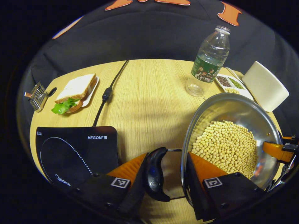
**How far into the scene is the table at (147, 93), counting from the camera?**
Approximately 0.224 m.

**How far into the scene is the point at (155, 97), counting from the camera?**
Approximately 0.216 m.

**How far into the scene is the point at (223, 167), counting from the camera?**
Approximately 0.111 m.

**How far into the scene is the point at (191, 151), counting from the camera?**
Approximately 0.143 m.

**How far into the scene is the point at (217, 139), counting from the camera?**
Approximately 0.149 m.

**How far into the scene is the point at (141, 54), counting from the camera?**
Approximately 0.360 m.

